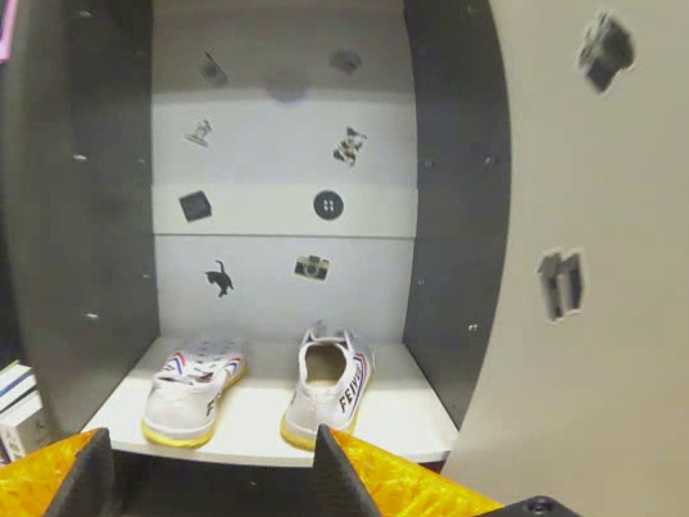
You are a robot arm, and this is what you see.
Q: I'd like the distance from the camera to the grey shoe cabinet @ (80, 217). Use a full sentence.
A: The grey shoe cabinet @ (80, 217) lies at roughly 11.8 in from the camera.
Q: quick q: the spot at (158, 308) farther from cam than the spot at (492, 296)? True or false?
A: True
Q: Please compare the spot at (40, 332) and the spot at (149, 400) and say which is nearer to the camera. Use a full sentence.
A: From the camera's viewpoint, the closer of the spot at (40, 332) and the spot at (149, 400) is the spot at (40, 332).
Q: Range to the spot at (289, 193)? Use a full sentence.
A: From the viewpoint of this photo, the spot at (289, 193) is 20.9 in away.
